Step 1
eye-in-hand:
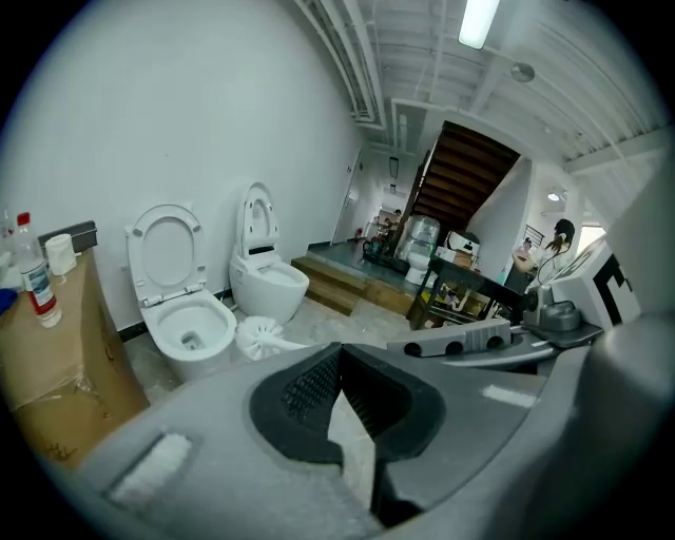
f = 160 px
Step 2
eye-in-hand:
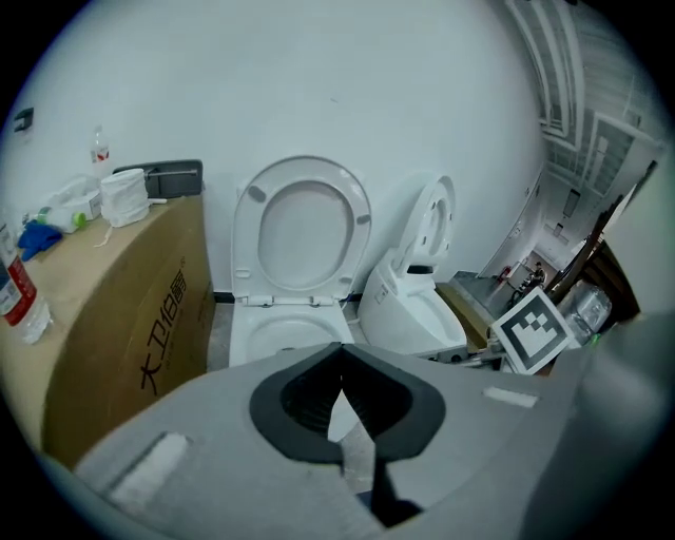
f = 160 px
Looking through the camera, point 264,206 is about 0.31 m away.
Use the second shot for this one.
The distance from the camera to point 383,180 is 0.67 m.
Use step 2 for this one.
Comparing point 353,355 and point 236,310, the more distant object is point 236,310.
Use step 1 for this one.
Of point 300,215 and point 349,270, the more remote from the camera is point 349,270.
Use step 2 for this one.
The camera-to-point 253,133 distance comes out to 0.39 m.
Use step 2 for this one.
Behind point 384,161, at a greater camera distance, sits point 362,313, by 0.38 m.
